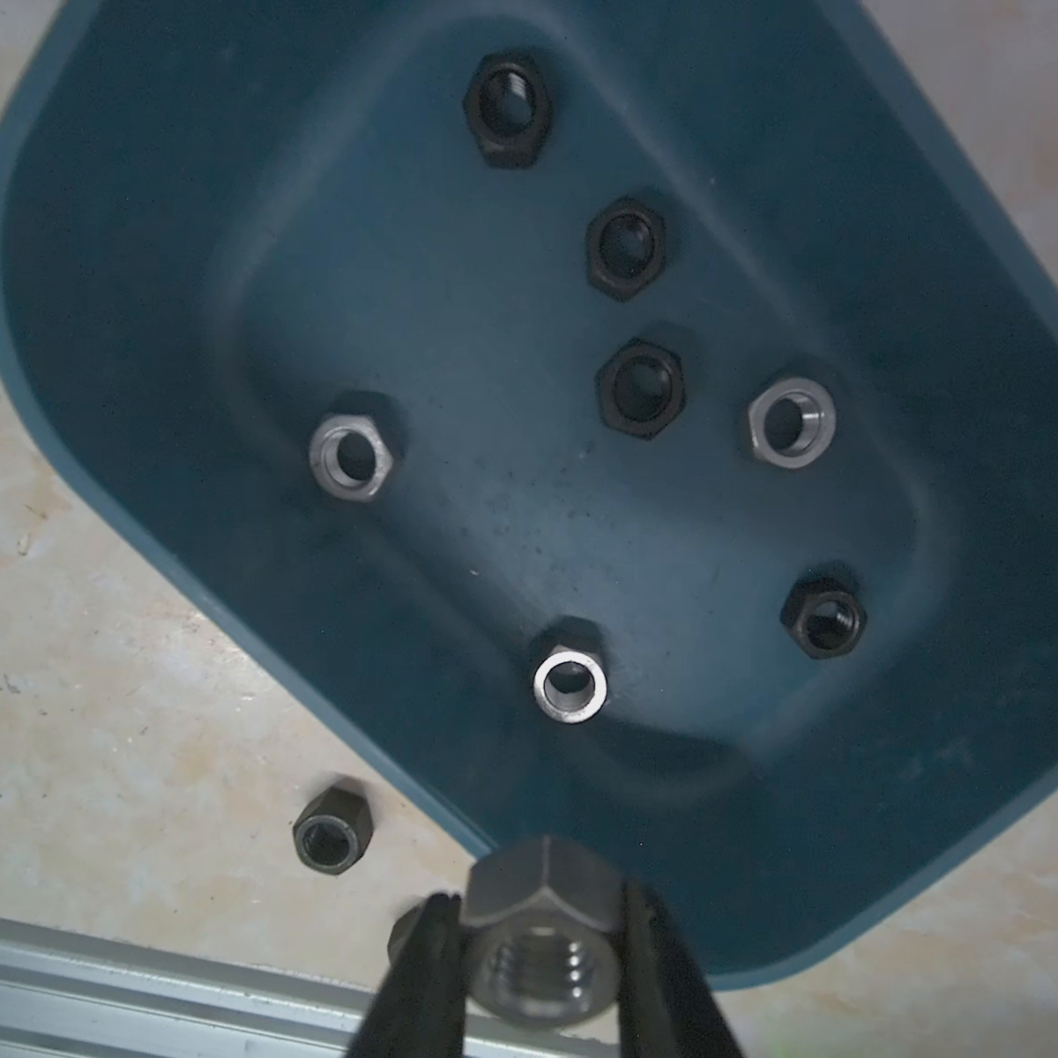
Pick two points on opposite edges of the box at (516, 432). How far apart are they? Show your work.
True size ≈ 16.8 cm
Edge pixels: (248, 652), (924, 98)
Size in the image = √((924 − 248)² + (652 − 98)²) = 874 px
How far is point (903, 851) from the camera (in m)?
0.15
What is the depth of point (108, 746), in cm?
21.5
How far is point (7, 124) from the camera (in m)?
0.11
